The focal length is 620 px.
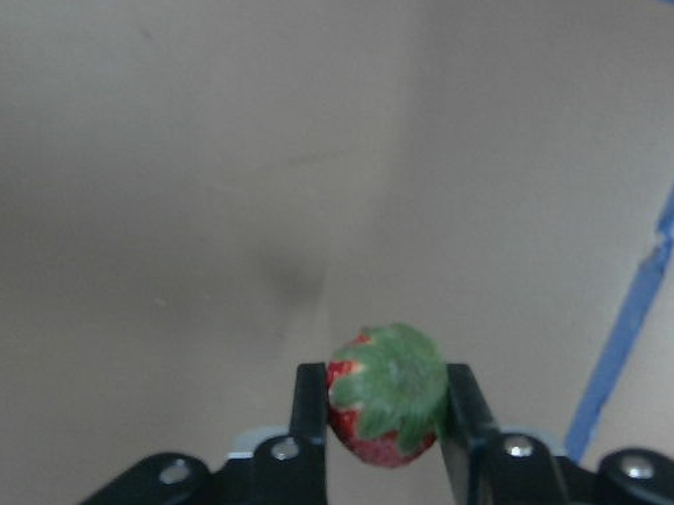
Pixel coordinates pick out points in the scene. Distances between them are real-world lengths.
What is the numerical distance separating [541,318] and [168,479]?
123 millimetres

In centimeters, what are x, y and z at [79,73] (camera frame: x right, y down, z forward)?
(-5.8, -4.0, 13.9)

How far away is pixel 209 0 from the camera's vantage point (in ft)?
0.451

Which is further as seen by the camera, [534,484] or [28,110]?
[28,110]

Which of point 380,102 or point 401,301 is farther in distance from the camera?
point 401,301

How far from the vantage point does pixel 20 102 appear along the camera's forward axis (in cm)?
14.0

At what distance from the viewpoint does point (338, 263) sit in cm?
16.7

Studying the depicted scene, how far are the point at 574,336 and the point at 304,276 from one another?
8.7cm

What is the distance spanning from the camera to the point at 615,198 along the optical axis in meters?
0.173

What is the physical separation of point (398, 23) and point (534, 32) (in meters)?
0.034

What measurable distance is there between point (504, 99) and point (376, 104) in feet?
0.109

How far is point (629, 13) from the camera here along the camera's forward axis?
15.3 centimetres

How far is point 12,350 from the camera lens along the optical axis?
164 millimetres

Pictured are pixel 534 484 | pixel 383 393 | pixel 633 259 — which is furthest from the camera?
pixel 633 259

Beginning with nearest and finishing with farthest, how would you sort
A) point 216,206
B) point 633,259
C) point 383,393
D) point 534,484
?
point 534,484, point 383,393, point 216,206, point 633,259

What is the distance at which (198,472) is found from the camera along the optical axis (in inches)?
4.27

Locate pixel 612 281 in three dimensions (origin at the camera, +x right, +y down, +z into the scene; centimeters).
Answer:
(8.2, 0.9, 18.4)

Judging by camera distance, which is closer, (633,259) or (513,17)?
(513,17)

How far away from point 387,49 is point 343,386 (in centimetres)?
8.0

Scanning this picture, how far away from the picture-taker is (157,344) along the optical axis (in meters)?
0.169

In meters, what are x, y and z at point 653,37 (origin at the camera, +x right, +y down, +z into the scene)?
(0.081, -0.055, 0.156)

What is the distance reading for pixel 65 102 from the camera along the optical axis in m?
0.141
